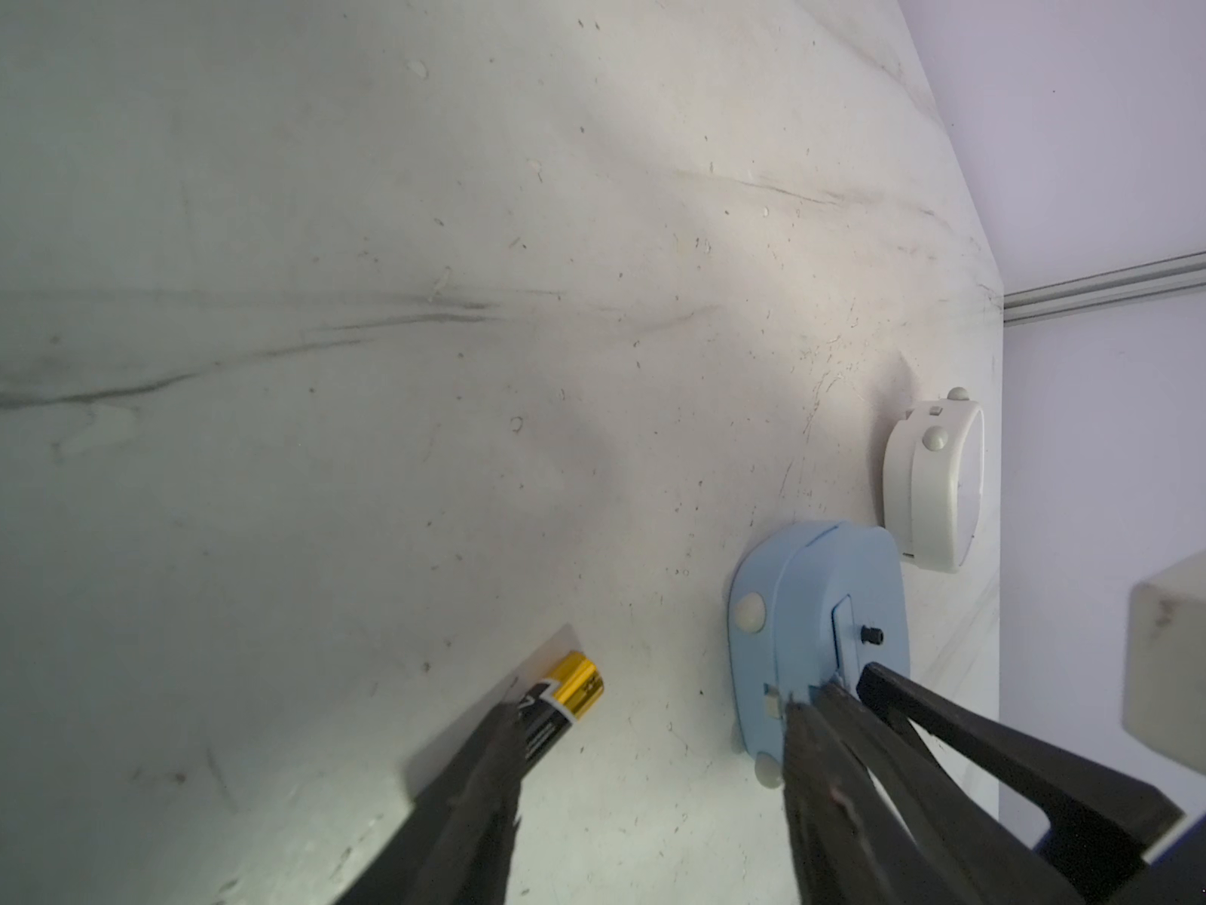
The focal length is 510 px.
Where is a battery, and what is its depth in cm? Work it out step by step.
Pixel: (561, 695)
Edges: (531, 688), (570, 726)
Span in pixels = sqrt((570 - 531)^2 + (726 - 688)^2) = 54 px
Physical span ≈ 1.3 cm
Distance = focal length * physical span / span in pixels = 510 * 1.3 / 54 = 12.3 cm
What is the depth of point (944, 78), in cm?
46.0
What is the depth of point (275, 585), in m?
0.098
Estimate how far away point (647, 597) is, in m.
0.170
